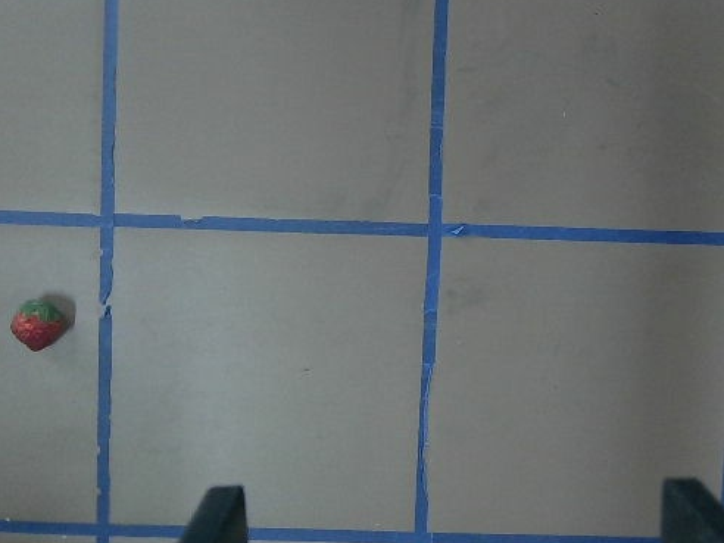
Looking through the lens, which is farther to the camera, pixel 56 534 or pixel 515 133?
pixel 56 534

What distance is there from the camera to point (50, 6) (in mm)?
503

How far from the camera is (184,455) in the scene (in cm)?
52.8

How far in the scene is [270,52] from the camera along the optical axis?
1.643 ft

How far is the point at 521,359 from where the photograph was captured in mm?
514

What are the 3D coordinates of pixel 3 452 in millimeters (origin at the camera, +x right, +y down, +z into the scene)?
(-270, 136, 532)

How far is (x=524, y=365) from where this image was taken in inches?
20.26

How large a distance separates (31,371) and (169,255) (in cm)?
13.6

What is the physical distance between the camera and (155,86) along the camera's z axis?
19.91 inches

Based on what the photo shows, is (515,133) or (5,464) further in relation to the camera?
(5,464)

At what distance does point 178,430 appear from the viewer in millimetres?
527

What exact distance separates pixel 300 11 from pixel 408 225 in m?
0.176

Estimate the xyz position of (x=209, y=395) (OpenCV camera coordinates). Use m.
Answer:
(-0.114, 0.093, 0.524)

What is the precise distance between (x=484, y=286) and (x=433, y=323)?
4.8 cm

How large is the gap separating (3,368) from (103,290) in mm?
96

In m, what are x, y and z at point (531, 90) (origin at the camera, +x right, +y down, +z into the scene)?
(0.126, -0.134, 0.497)

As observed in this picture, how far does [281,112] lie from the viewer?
0.504 m

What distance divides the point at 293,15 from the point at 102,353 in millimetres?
289

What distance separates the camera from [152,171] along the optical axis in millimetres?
511

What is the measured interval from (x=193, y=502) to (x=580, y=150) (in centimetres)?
39.5

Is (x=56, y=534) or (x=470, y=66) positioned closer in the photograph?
(x=470, y=66)
